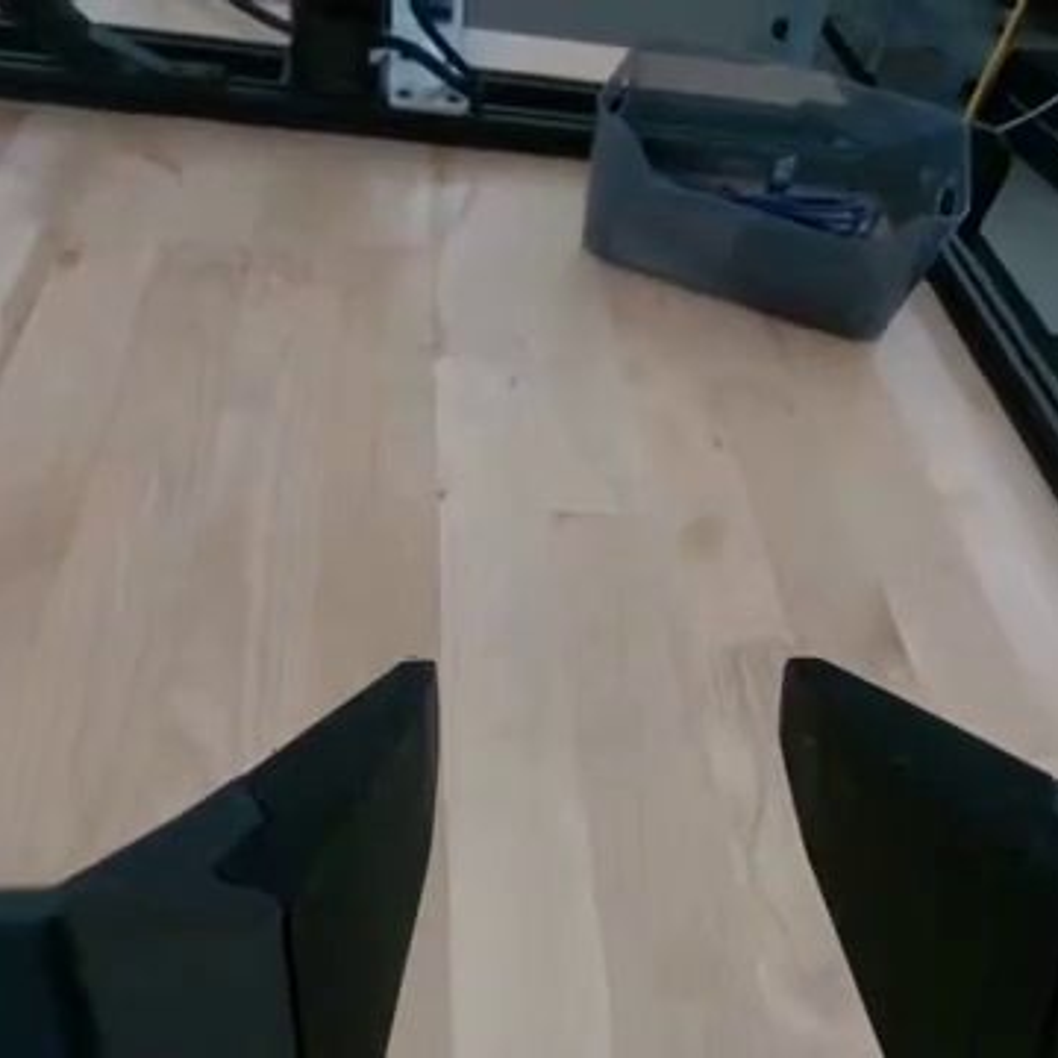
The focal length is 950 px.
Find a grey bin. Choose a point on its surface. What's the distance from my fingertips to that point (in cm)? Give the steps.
Where the fingertips would meet: at (608, 695), depth ≈ 10.9 cm
Grey bin: at (718, 127), depth ≈ 52.4 cm
Forward = object depth - fingertip depth = 52.4 - 10.9 = 41.5 cm
Right of the fingertips ≈ 10.2 cm
Down from the fingertips ≈ -24.3 cm
Total distance = sqrt(forward^2 + right^2 + down^2) = sqrt(41.5^2 + 10.2^2 + (-24.3)^2) = 49.2 cm
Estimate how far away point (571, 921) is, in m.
0.283
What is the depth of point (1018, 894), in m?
0.063
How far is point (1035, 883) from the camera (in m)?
0.061
